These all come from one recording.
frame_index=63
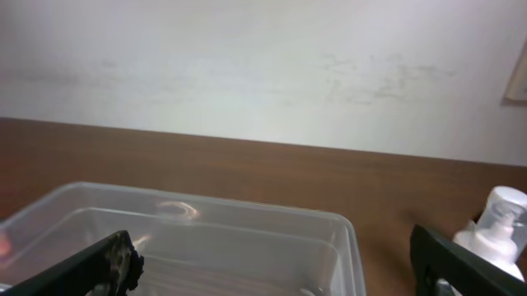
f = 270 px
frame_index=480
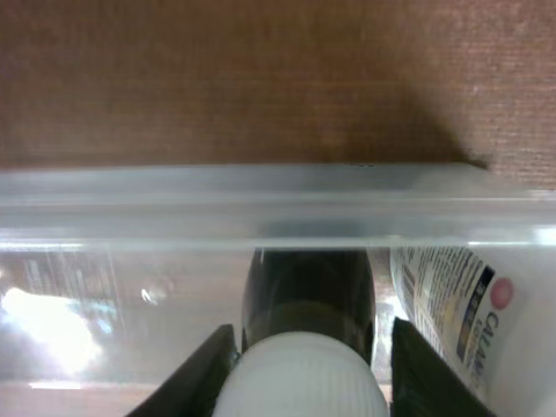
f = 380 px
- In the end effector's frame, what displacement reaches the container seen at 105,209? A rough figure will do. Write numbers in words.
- Nine centimetres to the left, zero centimetres up, eight centimetres forward.
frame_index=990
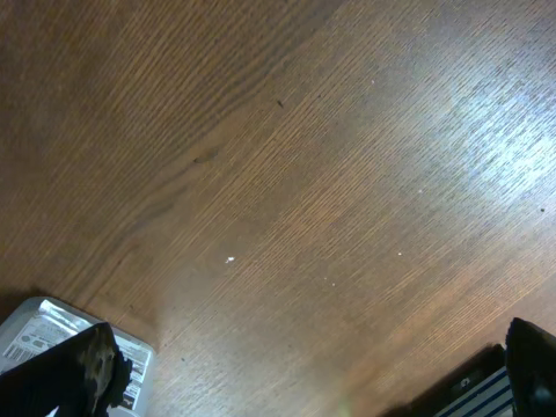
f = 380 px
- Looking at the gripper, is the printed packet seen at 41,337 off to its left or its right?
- Left.
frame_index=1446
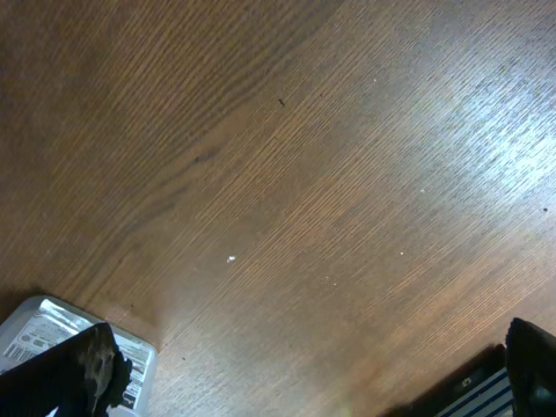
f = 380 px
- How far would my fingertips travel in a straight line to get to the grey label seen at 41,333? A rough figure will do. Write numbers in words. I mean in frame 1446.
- Twenty-five centimetres.
